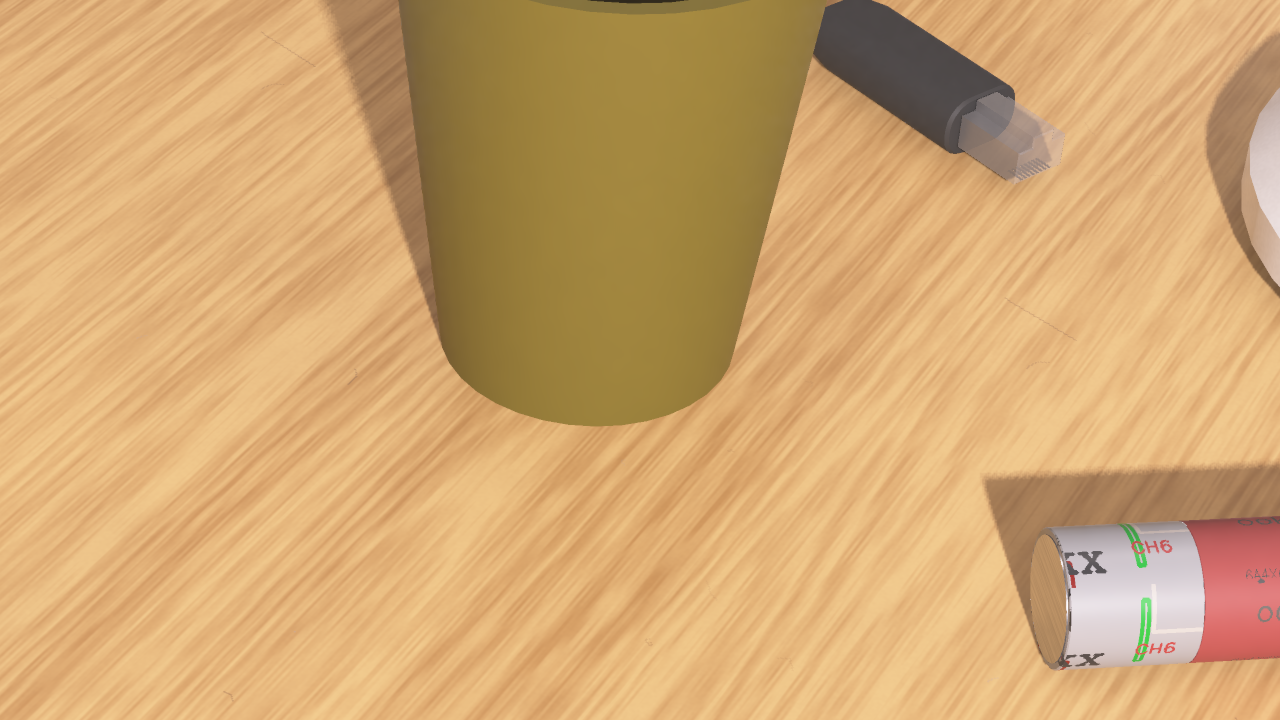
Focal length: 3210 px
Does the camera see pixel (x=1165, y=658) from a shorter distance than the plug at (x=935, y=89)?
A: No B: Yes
B
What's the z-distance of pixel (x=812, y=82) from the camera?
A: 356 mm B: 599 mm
B
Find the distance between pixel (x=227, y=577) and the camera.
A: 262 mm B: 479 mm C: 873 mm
B
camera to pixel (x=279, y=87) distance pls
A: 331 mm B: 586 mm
B
